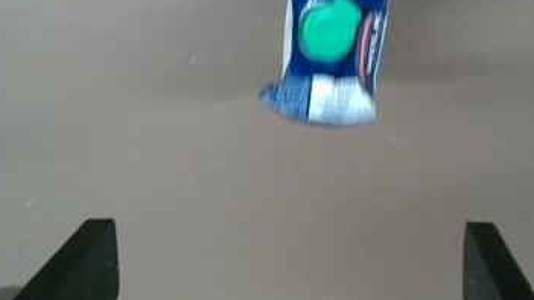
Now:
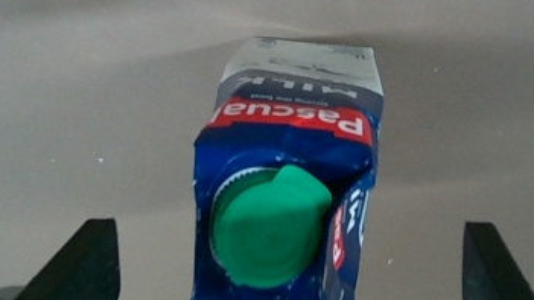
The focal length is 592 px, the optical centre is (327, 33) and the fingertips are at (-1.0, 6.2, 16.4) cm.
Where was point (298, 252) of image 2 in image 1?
[344, 44]
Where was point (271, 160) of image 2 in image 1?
out of view
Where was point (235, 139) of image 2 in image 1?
out of view
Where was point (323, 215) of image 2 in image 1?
[357, 25]
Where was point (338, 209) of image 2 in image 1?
[365, 23]
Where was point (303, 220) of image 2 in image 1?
[347, 24]
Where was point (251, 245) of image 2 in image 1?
[320, 36]
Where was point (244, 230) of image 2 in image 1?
[317, 27]
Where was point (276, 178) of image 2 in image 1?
[334, 2]
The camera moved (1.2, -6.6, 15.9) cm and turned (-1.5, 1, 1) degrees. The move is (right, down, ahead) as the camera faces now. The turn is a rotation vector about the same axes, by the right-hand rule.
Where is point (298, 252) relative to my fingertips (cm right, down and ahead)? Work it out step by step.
Same point in image 1: (344, 44)
Lens distortion: small
Corrected for the turn = (344, 44) rotated by (1.5, -1, -1) degrees = (334, 28)
Shift in y = 28 - 252 = -224 px
Pixels from centre = 28 - 33 = -5 px
Depth = (focal length · move down - pixels from centre · move ahead) / shift = (592 · (-6.6) - (-5) · 15.9) / (-224) = (-3907.2 - (-79.5)) / (-224) = -3827.7 / (-224) = 17.1 cm
Right of the camera = (x - centre x) · depth / focal length = (298 - 327) · 17.1 / 592 = -0.8 cm
Down from the camera = (y - centre y) · depth / focal length = (252 - 33) · 17.1 / 592 = 6.3 cm
Offset = (right, down, depth) - fingertips = (-0.8, 6.3, 17.1) - (-1.0, 6.2, 16.4) = (0.2, 0.1, 0.7) cm
If I closed now, would that point be between the fingertips? maybe
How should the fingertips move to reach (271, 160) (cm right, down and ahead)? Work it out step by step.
Same point in image 1: out of view, so can't triangulate
Depth by eye ≈ 17.0 cm
Right of the camera = (x - centre x) · depth / focal length = (271 - 327) · 17.0 / 592 = -1.6 cm
Down from the camera = (y - centre y) · depth / focal length = (160 - 33) · 17.0 / 592 = 3.6 cm
Offset = (right, down, depth) - fingertips = (-1.6, 3.6, 17.0) - (-1.0, 6.2, 16.4) = (-0.6, -2.6, 0.6) cm
If I closed now, would that point be between the fingertips? no
